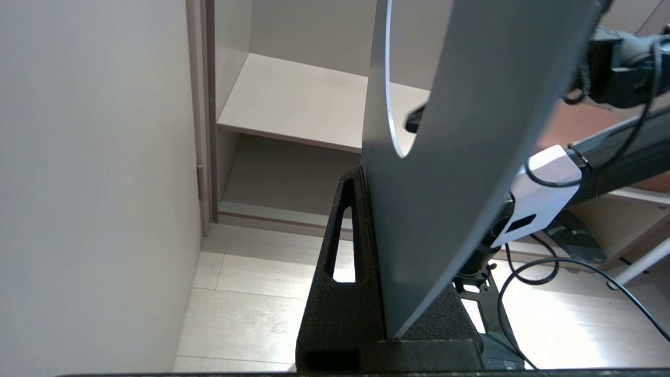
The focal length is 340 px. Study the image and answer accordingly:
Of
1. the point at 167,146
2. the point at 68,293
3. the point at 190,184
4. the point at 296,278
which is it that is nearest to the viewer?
the point at 68,293

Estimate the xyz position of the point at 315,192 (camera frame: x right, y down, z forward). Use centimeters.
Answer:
(-7.2, -1.6, 128.7)

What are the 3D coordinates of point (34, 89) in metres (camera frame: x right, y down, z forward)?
(-0.236, -0.085, 0.264)

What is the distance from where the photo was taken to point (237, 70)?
1068mm

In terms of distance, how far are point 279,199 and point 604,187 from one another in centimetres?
96.3

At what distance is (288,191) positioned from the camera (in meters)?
1.255

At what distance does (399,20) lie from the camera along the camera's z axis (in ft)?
3.623

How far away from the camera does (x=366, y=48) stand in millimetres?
1201

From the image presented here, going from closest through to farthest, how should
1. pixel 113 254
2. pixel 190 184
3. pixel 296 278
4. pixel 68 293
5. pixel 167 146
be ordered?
pixel 68 293
pixel 113 254
pixel 167 146
pixel 190 184
pixel 296 278

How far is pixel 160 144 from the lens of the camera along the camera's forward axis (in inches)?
22.40

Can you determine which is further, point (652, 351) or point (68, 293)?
point (652, 351)

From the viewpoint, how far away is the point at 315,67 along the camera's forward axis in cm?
125.9

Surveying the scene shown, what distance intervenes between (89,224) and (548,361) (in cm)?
125.5

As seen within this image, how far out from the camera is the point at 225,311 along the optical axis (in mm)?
960

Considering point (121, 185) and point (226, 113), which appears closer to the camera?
point (121, 185)

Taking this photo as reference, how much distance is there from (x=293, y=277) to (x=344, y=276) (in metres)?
0.165

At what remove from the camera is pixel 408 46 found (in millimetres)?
1182

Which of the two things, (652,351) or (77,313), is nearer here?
(77,313)

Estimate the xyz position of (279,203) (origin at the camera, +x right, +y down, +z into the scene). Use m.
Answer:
(-0.194, 0.024, 1.209)

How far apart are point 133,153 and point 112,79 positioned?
10.9 cm

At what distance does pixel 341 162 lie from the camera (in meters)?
1.441

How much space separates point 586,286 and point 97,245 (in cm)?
158.8

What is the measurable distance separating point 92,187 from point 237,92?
739 millimetres
